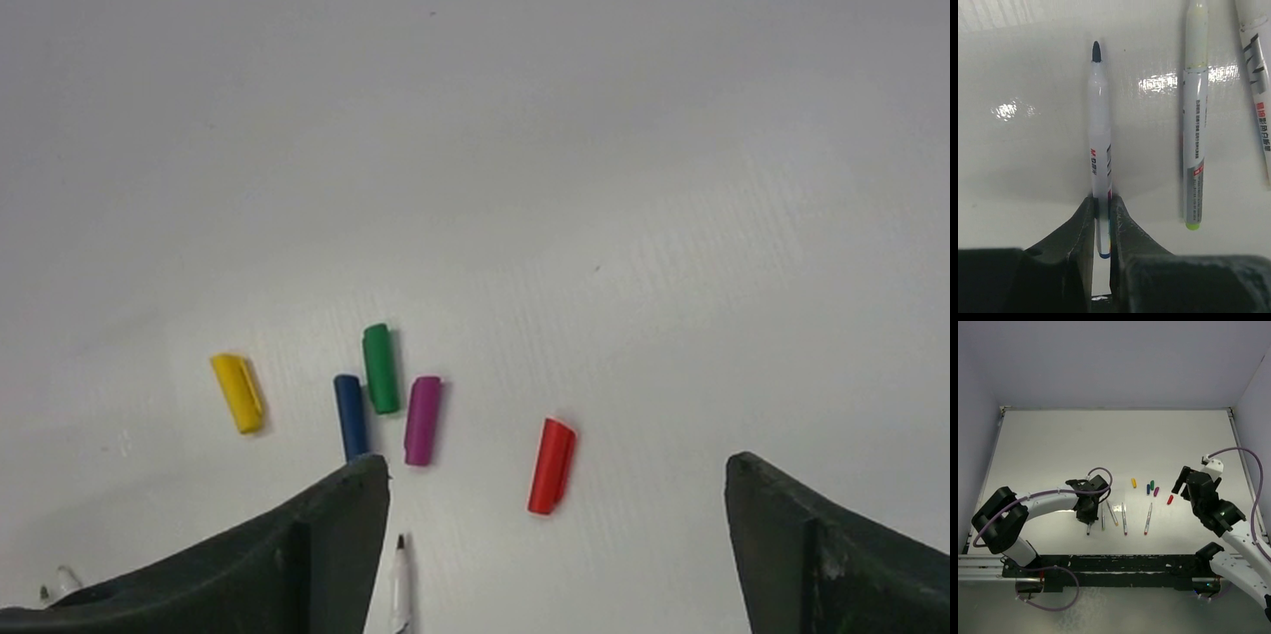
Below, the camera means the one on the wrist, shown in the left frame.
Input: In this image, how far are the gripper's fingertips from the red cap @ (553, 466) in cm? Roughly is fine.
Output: 15
